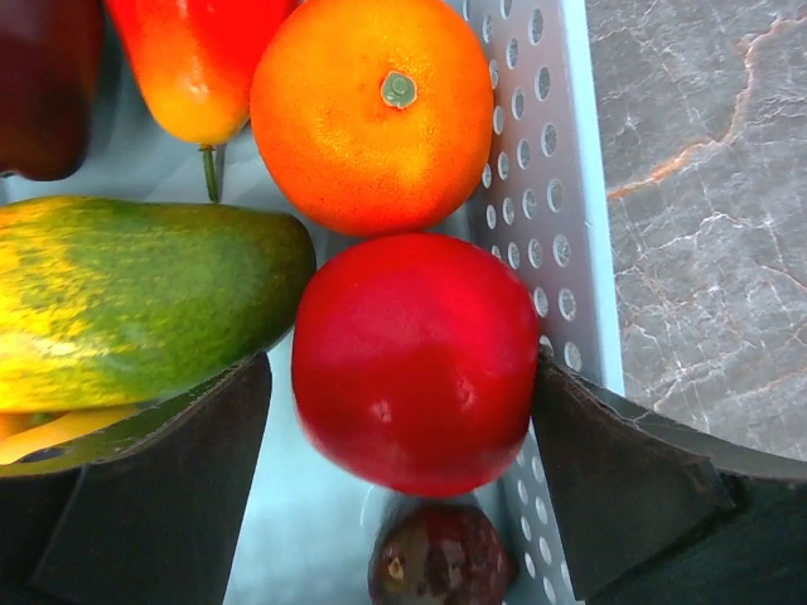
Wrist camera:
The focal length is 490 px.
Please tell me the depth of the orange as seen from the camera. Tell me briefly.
0.133 m from the camera.
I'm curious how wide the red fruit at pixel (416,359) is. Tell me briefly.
Best guess: 0.066 m.
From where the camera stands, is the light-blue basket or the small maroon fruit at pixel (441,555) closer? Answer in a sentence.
That's the light-blue basket.
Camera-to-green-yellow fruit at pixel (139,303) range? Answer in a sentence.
It's roughly 0.129 m from the lens.
